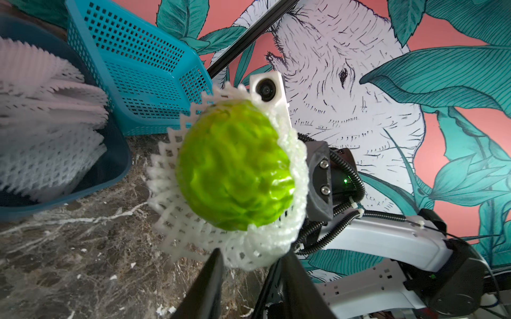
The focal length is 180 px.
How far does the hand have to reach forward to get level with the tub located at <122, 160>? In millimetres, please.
about 188 mm

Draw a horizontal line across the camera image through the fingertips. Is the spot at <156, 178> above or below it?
above

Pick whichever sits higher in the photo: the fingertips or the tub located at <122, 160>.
the tub located at <122, 160>

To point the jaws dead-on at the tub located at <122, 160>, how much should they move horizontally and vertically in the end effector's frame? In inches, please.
8.1 in to the left, 1.9 in down

